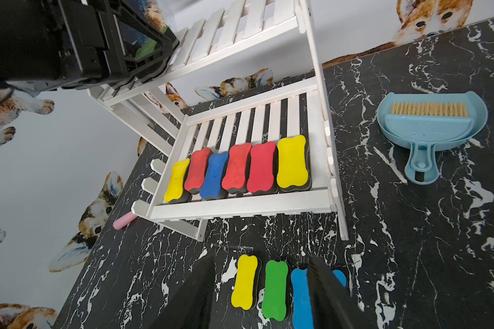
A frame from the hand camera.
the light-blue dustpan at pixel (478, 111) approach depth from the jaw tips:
256 mm
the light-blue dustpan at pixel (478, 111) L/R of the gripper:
right
